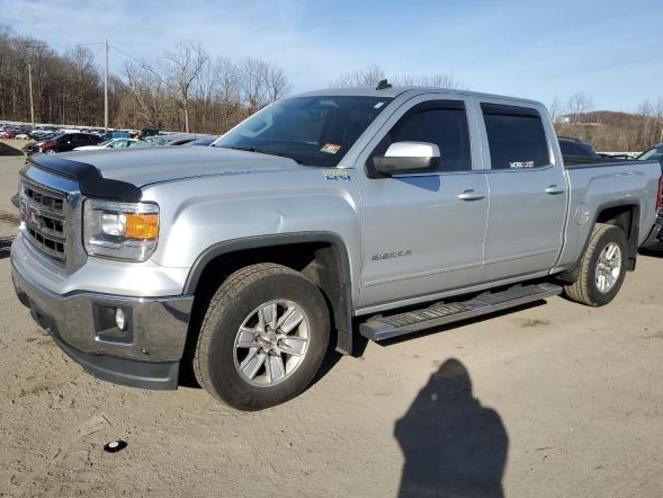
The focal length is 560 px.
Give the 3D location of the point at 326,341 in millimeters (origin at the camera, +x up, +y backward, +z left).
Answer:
(-598, -3582, 29)

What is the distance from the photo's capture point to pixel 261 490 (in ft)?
8.87

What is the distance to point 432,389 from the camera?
12.7 feet

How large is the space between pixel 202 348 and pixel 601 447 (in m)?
2.35

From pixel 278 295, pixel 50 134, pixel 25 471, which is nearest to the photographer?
pixel 25 471

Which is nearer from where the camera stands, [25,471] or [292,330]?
[25,471]

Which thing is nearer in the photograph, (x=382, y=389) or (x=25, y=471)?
(x=25, y=471)

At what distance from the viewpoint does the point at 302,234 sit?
129 inches

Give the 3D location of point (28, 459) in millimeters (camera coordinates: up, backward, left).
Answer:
(-1062, -2816, 1533)

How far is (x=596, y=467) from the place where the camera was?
3.01 metres

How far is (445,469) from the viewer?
2924mm

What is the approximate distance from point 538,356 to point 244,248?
2.74 meters

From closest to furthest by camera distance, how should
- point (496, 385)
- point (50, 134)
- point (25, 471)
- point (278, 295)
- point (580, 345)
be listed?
point (25, 471) → point (278, 295) → point (496, 385) → point (580, 345) → point (50, 134)

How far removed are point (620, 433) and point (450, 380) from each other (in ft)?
3.63

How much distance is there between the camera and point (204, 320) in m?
3.11

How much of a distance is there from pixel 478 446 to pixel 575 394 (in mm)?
1113

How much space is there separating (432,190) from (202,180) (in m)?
1.69

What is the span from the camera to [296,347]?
3.47 metres

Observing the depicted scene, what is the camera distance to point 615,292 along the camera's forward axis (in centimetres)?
605

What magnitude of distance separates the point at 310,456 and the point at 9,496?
143 centimetres

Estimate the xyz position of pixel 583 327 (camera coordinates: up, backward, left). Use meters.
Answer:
(-0.74, -5.29, -2.40)

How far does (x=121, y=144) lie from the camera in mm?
25445

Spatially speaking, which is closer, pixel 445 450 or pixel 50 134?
pixel 445 450
